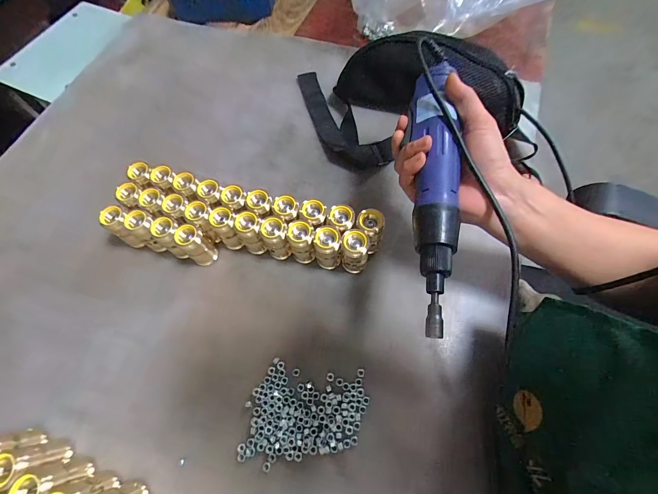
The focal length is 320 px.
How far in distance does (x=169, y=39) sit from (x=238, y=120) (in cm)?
26.7

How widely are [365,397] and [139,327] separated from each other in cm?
27.4

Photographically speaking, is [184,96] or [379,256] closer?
[379,256]

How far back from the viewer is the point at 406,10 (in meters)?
0.533

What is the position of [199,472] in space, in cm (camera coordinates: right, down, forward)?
(-12.9, 22.5, 31.6)

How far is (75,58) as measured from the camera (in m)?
0.782

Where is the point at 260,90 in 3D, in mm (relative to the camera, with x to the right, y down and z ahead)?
(-114, -259, 523)

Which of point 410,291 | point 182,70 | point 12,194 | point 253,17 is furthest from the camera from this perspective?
point 253,17

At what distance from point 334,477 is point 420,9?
0.705 m

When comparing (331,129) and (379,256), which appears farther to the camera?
(331,129)

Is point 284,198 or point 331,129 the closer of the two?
point 284,198

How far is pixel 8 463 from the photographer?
0.281 meters

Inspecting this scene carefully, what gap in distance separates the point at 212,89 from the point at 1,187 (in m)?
0.331

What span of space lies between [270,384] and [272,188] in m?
0.260

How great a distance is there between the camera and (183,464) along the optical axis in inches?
12.58

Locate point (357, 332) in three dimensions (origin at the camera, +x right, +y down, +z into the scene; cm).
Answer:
(3.4, 10.0, 37.1)

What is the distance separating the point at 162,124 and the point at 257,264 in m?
0.289

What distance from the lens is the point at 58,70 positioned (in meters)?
0.774

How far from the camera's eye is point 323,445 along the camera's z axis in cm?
31.3

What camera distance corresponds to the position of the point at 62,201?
458 millimetres

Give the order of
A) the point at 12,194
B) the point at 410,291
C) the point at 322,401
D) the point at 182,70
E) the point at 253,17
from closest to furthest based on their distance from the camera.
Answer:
the point at 322,401
the point at 410,291
the point at 12,194
the point at 182,70
the point at 253,17

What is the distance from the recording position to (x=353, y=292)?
1.258 ft

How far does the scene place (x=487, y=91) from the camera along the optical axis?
43.6cm
